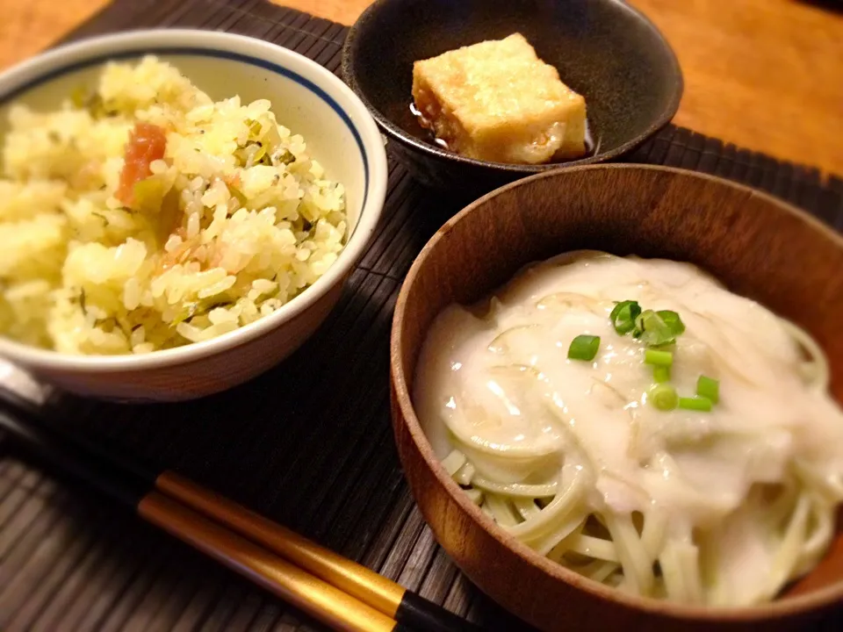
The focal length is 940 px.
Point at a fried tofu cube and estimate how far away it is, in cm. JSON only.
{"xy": [500, 104], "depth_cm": 27.3}
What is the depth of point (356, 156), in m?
0.241
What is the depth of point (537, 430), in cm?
20.3
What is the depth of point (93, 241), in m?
0.216
